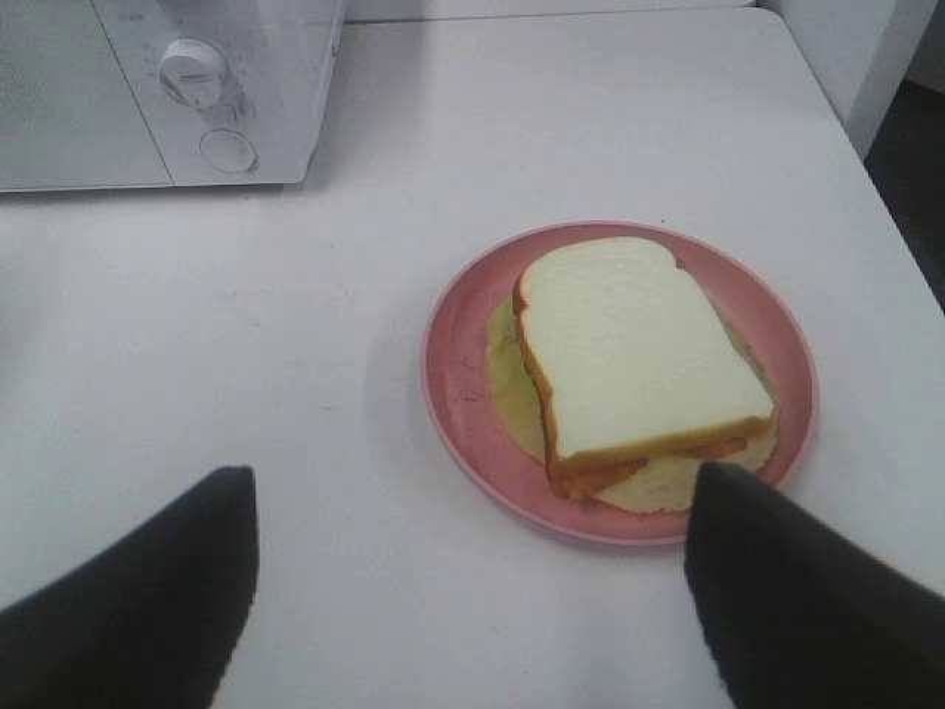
side offset from the jaws to the microwave at (x=164, y=89):
Left by 18.2cm
the pink round plate at (x=459, y=401) fingertip range:
29.2cm
the microwave at (x=164, y=89) vertical alignment error from the tool axis, hand camera:
Up by 4.5cm
depth reading for the microwave at (x=164, y=89):
45.9cm
